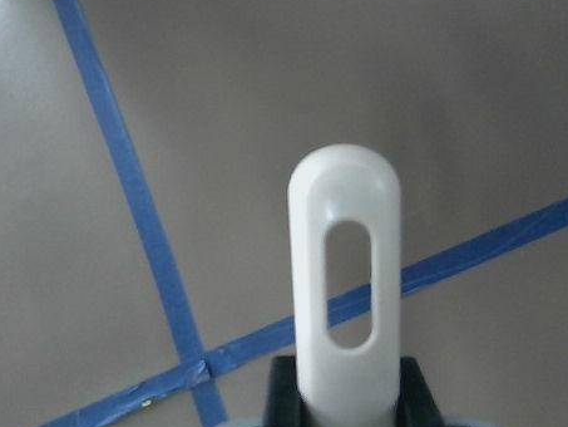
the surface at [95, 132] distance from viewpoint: 252 millimeters
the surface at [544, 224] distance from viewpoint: 221 millimeters
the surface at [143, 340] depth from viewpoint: 233 millimeters
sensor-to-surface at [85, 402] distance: 232 millimeters
